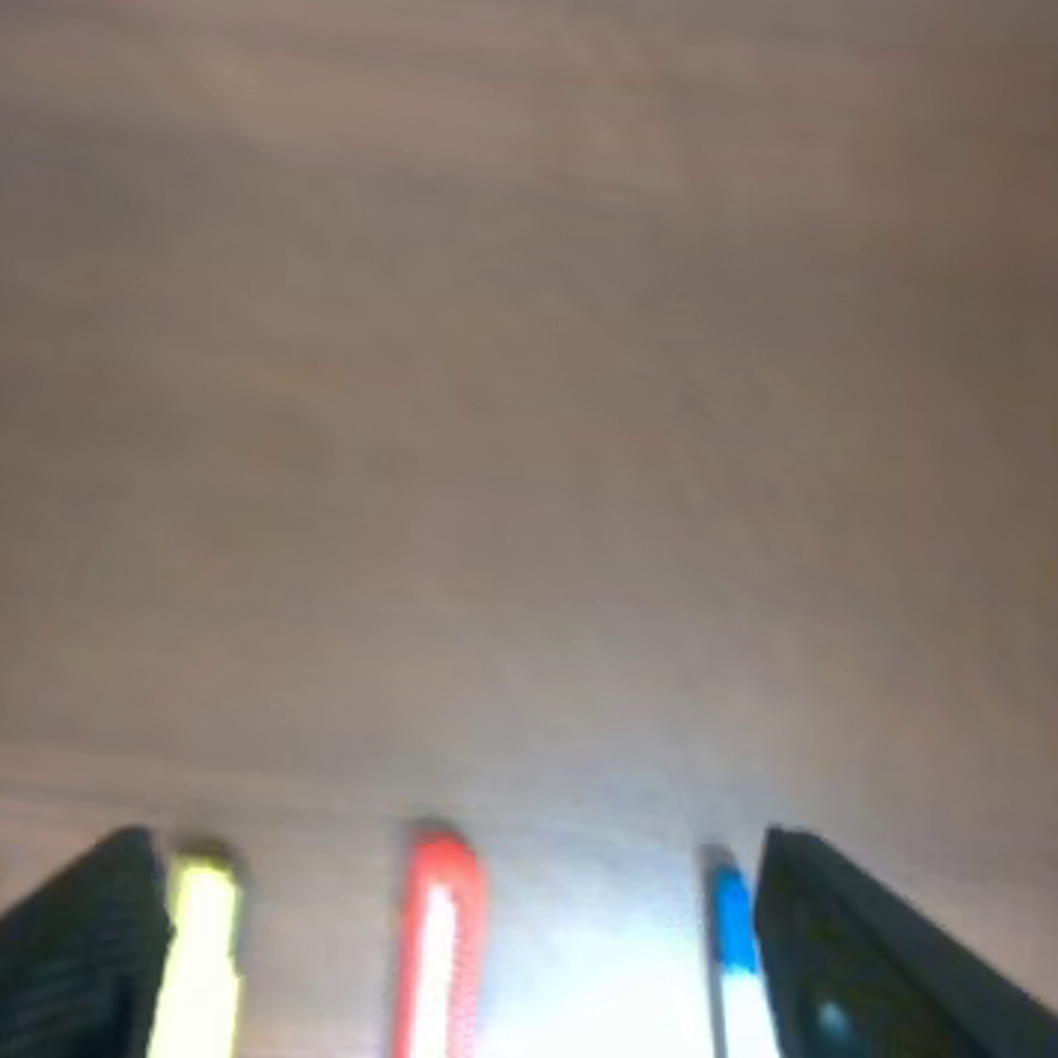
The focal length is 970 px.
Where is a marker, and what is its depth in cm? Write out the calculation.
Position in the image: (447, 910)
Edge pixels: (401, 943), (478, 950)
Apparent size = √((478 - 401)² + (950 - 943)²) = 77 px
Real size ≈ 3.0 cm
Depth = focal length · real size / apparent size = 970 · 3.0 / 77 = 37.8 cm
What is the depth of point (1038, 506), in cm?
41.5
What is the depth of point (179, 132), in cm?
36.8
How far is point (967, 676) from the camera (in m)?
0.406
